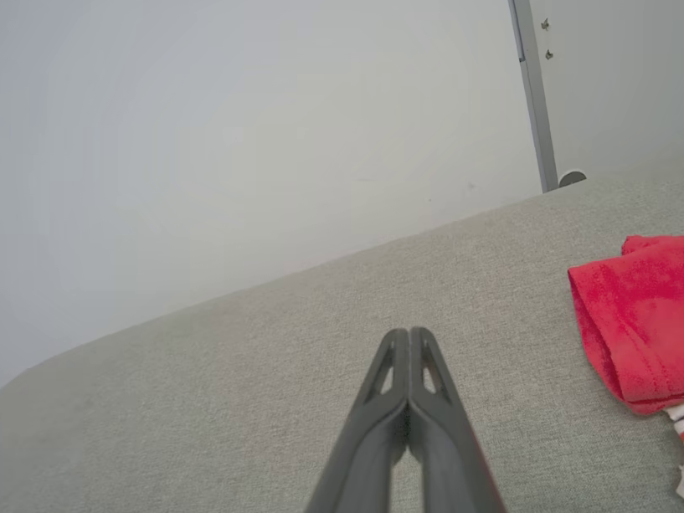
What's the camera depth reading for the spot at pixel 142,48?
About 59.0 cm.
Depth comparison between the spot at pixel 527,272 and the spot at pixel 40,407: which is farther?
The spot at pixel 40,407.
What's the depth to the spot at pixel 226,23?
About 55.8 cm.
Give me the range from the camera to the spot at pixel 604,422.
About 19.2 cm.
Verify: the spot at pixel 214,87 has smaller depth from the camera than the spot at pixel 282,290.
No.
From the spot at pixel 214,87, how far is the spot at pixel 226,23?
About 8.4 cm.
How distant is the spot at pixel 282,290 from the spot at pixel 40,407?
About 30.1 cm.
